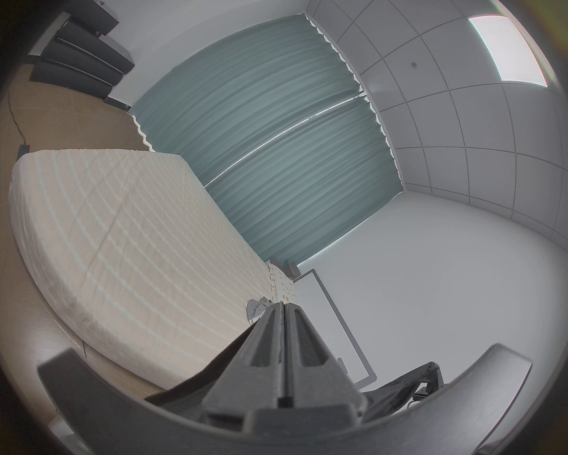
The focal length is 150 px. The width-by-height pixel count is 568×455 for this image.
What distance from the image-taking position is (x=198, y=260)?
762 mm

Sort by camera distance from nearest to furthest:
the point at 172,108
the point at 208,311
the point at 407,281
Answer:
the point at 208,311
the point at 407,281
the point at 172,108

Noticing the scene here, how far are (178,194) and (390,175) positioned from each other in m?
2.783

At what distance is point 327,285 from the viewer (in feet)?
5.562

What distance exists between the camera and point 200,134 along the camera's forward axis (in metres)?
1.536

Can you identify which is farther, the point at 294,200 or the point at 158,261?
the point at 294,200

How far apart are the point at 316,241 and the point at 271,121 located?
1.747m

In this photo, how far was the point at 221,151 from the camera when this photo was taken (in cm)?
165.3

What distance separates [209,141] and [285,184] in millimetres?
1089

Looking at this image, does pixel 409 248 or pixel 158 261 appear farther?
pixel 409 248

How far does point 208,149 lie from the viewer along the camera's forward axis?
1617 millimetres

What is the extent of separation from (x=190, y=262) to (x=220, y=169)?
4.529 ft

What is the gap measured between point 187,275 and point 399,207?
2.666 metres

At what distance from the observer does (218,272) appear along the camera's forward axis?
34.48 inches

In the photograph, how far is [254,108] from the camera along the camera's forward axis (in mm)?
1540

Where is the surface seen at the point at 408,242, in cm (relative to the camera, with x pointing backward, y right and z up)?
(-145.3, 142.4, -17.6)

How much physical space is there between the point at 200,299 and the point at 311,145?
6.402ft

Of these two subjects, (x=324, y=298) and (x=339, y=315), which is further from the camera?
(x=324, y=298)

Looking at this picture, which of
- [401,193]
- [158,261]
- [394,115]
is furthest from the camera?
[401,193]

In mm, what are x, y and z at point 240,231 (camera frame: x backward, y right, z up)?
(-2019, -578, -52)

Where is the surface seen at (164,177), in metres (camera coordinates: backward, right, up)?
(-0.849, -0.800, 0.335)

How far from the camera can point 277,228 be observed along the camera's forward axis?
2103 mm

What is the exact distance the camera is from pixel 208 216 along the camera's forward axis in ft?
3.877
